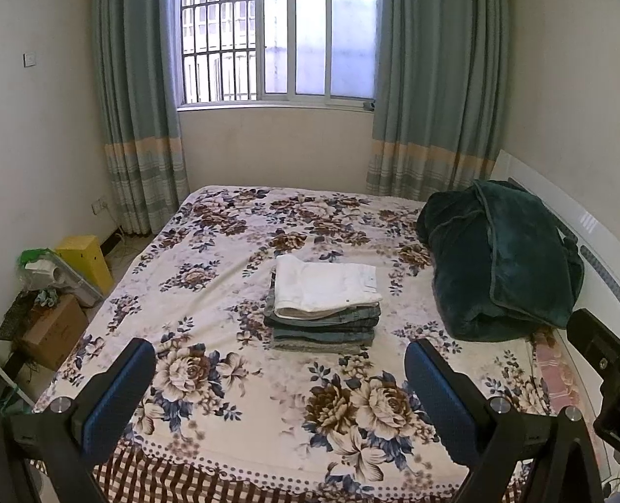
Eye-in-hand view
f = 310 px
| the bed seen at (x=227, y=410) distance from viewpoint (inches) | 27 |
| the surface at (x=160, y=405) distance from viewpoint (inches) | 26 |
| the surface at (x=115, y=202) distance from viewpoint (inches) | 81 |
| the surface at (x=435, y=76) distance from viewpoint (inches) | 59 |
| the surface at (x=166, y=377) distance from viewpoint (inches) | 29 |
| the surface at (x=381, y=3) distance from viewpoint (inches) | 53 |
